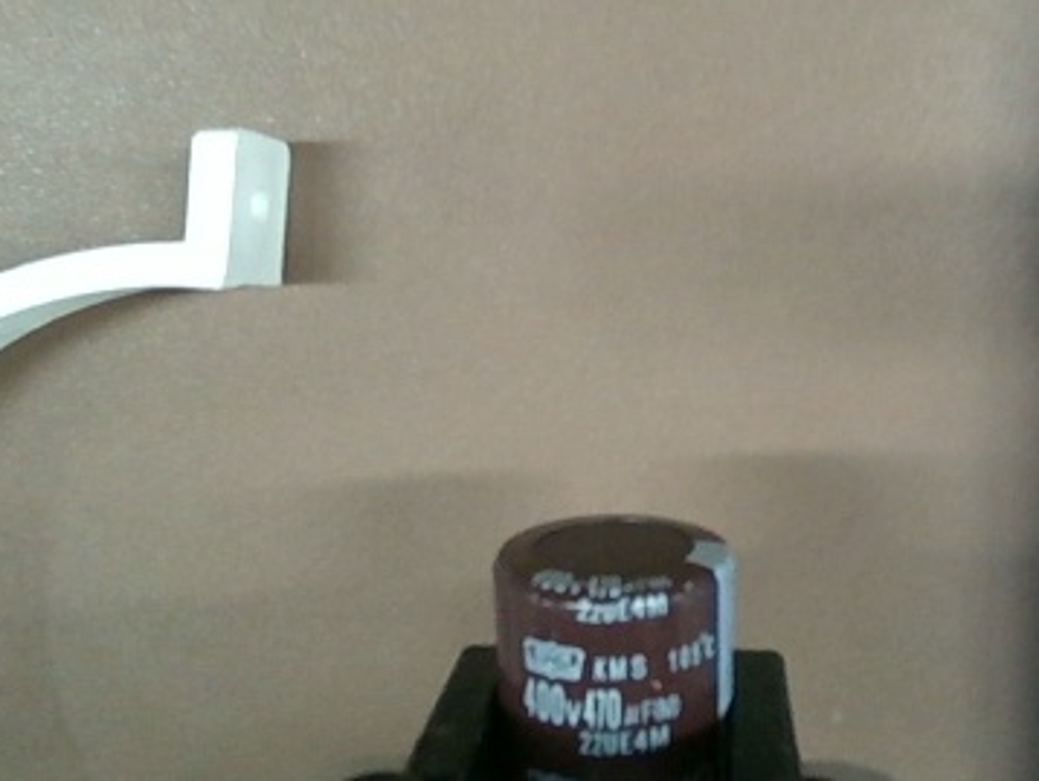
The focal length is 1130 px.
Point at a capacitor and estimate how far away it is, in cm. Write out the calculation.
Location: (616, 605)
Edges: (512, 734), (721, 734)
Size in pixels = 721 − 512 = 209 px
Actual size ≈ 2.5 cm
Depth = focal length × actual size / size in pixels = 1130 × 2.5 / 209 = 13.5 cm
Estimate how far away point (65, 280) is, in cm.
17.4
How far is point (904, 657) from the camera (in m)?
0.214
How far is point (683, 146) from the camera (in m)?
0.200
